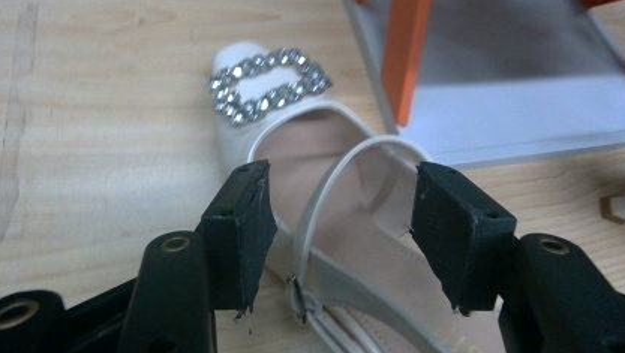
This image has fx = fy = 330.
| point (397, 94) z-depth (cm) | 19.9 |
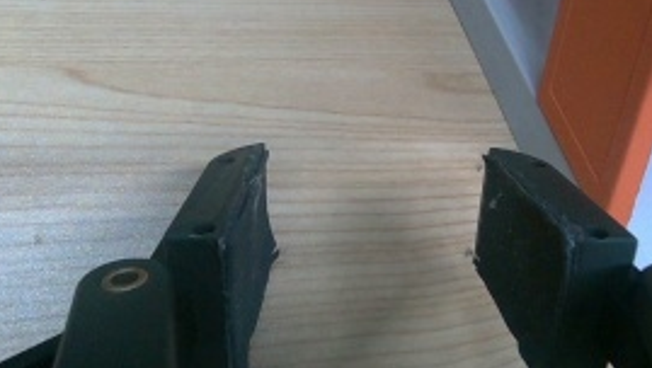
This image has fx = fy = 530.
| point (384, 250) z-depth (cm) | 11.7 |
